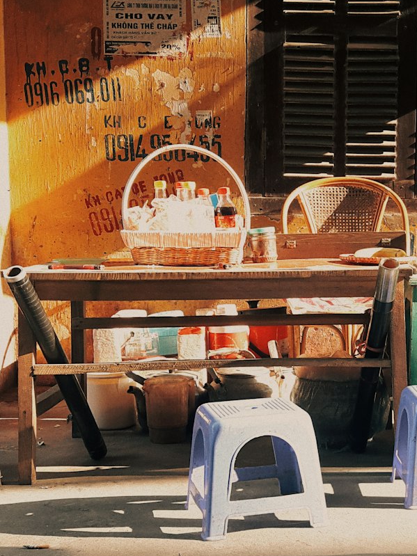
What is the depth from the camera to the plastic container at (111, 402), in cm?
557.8
